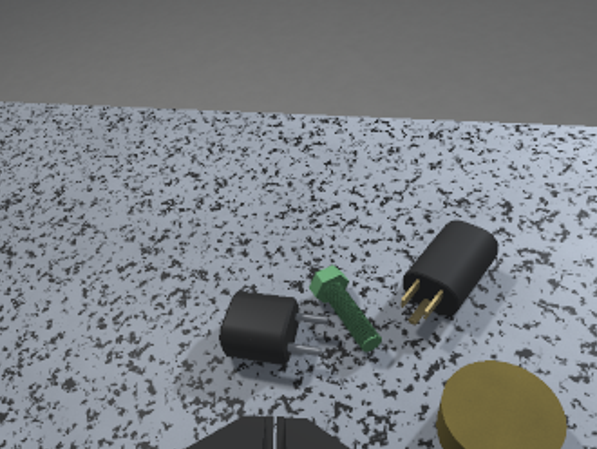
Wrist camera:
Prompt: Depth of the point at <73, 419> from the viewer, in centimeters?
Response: ~23.5 cm.

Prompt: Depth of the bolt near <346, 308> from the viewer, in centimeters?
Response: ~25.2 cm.

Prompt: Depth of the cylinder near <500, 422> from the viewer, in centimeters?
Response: ~19.3 cm.

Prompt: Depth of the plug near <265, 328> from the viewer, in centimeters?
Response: ~23.4 cm.

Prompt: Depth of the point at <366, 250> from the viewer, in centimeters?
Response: ~29.8 cm.

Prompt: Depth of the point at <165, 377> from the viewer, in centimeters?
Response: ~24.8 cm.

